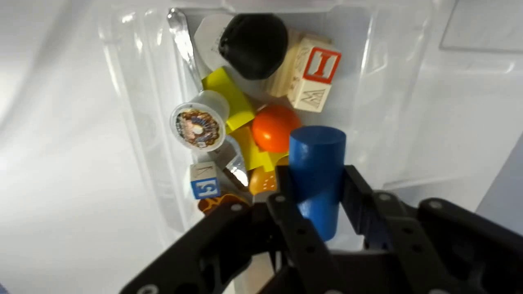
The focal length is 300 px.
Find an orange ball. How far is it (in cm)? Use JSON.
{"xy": [275, 121], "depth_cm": 30.4}
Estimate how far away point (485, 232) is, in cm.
10.2
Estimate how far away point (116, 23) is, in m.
0.259
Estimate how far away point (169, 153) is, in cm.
34.8
